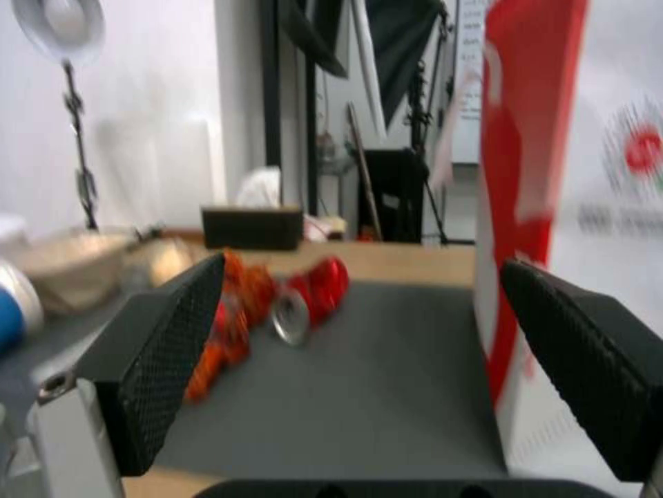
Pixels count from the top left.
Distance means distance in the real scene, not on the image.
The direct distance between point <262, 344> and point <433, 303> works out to 0.270 m.
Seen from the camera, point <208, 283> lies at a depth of 0.110 m.
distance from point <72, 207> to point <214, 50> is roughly 0.596 m
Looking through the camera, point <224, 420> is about 0.329 m away.
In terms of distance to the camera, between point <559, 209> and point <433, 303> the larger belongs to point <433, 303>.
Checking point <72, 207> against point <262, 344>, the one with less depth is point <262, 344>.
